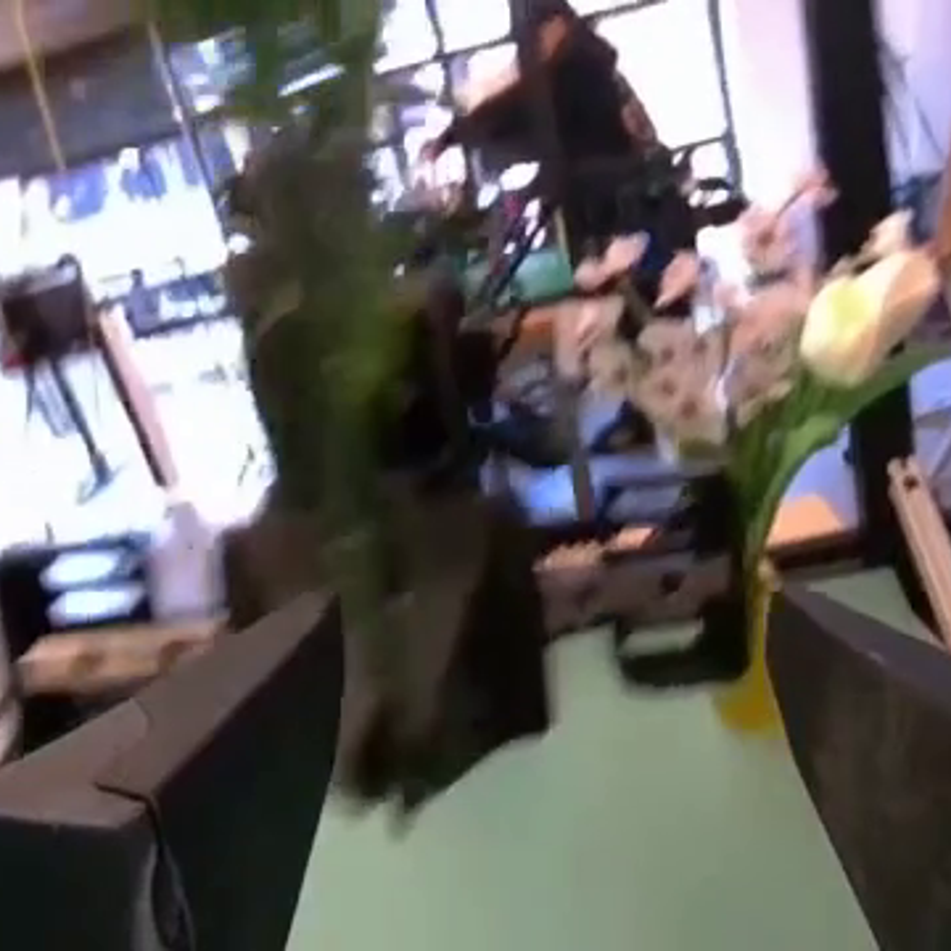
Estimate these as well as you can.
The white tulip located at x=870, y=305 is at a depth of 33 cm.
The actual length of the white tulip located at x=870, y=305 is close to 7 cm.
For the white tulip located at x=870, y=305, the width is 4 cm.
